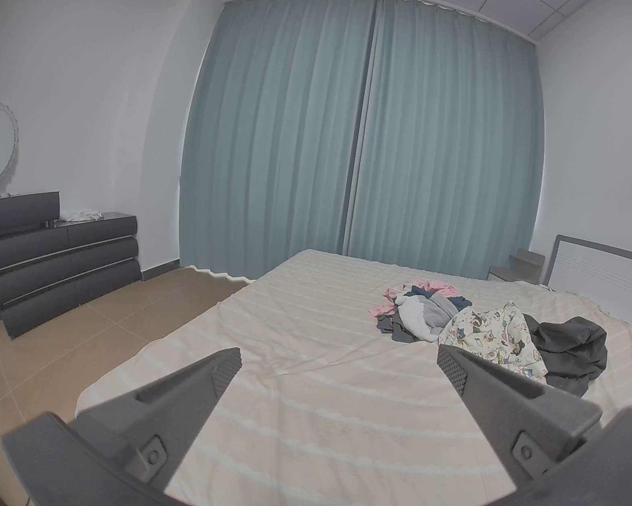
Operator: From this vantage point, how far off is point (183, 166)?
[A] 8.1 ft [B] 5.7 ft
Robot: B
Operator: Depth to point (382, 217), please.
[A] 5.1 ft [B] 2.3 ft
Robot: A
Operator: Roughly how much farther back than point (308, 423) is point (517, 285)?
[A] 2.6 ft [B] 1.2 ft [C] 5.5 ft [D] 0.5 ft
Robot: A
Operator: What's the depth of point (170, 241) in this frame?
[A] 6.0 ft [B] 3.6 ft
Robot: A
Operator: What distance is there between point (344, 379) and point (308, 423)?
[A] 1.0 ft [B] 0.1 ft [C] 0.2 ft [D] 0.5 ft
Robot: D
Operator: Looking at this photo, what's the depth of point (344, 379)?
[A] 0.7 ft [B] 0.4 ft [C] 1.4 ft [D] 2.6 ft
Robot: C
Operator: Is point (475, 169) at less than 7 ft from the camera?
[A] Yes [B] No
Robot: A
